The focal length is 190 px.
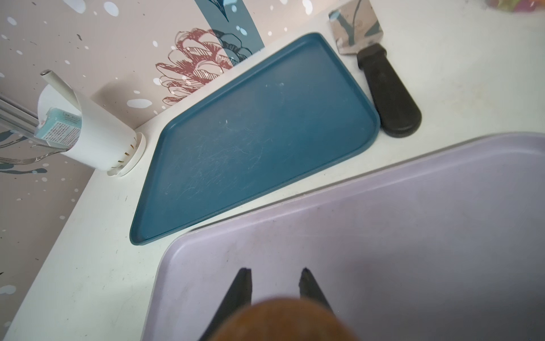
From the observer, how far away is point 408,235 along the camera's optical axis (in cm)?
14.7

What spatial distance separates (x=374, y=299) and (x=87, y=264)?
1.478 feet

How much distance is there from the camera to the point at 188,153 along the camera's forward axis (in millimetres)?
347

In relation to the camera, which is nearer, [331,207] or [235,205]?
[331,207]

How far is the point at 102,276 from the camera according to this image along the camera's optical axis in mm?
301

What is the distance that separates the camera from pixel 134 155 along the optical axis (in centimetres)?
43.4

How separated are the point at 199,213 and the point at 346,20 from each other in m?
0.37

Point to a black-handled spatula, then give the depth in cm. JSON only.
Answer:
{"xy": [389, 97], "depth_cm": 19.9}

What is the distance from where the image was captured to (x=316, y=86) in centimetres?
27.7

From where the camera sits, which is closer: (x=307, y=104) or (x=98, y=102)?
(x=307, y=104)

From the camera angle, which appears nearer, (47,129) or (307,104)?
(307,104)

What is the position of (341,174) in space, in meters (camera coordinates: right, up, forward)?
(0.070, -0.006, 0.197)

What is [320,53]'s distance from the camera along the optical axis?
31.2 centimetres

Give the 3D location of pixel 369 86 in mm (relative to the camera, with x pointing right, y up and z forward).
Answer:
(112, 89, 224)

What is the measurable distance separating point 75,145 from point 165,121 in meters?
0.18

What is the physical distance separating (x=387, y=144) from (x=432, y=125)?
41 mm

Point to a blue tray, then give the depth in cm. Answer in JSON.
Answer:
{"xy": [259, 132], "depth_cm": 28.4}

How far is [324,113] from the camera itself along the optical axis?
0.806 feet

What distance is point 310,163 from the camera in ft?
0.71

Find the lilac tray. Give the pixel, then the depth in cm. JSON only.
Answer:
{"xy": [413, 220], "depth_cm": 15.0}
